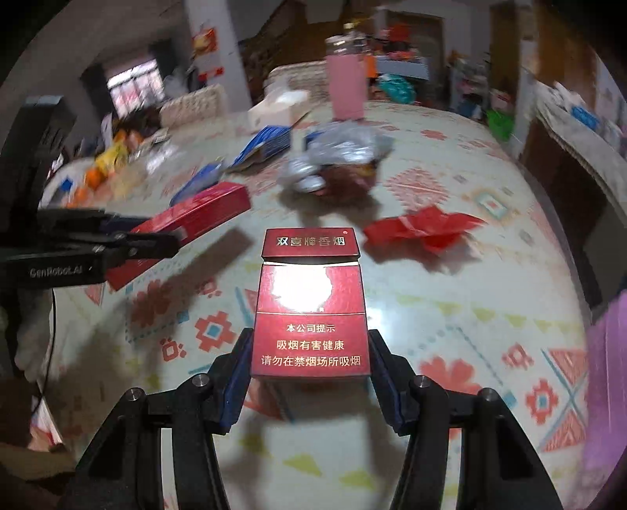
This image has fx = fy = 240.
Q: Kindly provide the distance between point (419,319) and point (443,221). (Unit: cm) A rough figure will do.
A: approximately 8cm
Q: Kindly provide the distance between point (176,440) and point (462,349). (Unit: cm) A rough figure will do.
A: approximately 16cm
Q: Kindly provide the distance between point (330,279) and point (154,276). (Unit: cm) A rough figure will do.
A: approximately 19cm
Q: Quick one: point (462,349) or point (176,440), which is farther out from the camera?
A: point (462,349)
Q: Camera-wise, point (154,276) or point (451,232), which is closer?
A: point (451,232)
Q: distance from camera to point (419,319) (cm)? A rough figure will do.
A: approximately 15cm
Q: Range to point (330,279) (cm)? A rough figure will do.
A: approximately 12cm
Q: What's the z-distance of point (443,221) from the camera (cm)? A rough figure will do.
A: approximately 17cm
